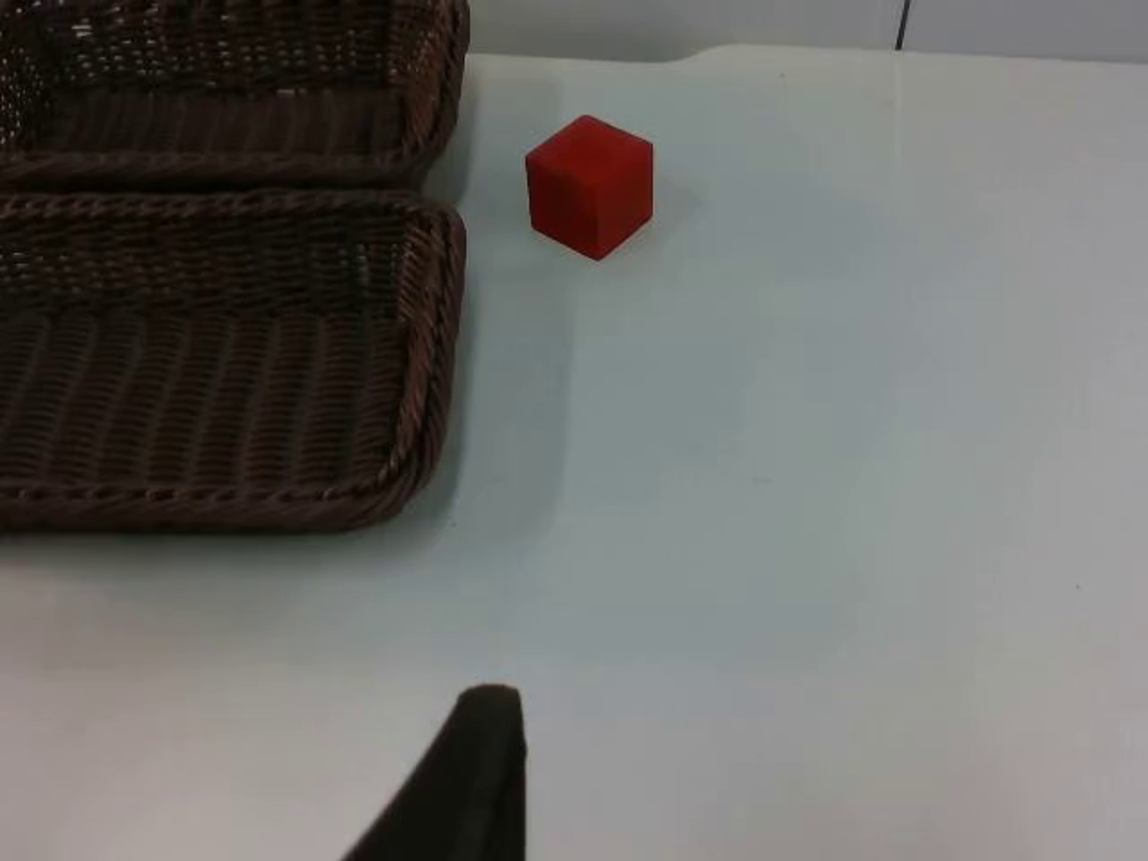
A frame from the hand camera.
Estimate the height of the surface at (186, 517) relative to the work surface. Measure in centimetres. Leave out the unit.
5.1
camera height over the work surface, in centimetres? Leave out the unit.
38.5
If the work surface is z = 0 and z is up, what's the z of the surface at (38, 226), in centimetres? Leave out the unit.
5.5
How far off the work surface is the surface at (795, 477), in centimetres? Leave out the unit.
0.0
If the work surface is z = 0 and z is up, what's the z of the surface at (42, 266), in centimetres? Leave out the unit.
3.5
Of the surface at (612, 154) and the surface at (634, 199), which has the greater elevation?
surface at (612, 154)
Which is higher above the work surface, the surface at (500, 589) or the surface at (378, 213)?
surface at (378, 213)
